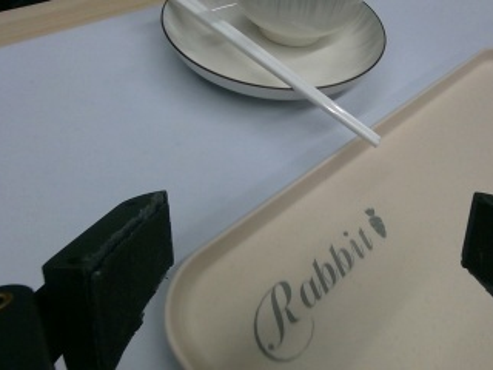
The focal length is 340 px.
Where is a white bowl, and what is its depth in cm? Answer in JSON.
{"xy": [293, 22], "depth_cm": 24.6}
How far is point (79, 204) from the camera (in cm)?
19.4
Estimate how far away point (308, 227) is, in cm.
19.9
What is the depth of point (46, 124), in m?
0.22
